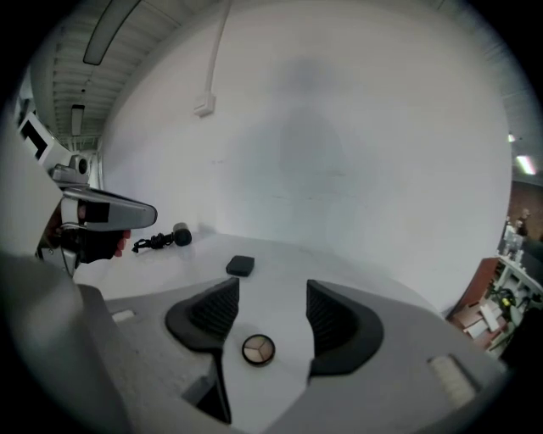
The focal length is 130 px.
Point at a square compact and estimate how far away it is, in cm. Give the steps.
Location: (239, 266)
Edge pixels: (226, 266), (254, 266)
Apparent span = 254 - 226 = 28 px
Real span: about 7.4 cm
Depth = focal length * real span / apparent span = 130 * 7.4 / 28 = 34.4 cm
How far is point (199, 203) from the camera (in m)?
0.560
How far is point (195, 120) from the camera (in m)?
0.458
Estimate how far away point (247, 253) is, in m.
0.415
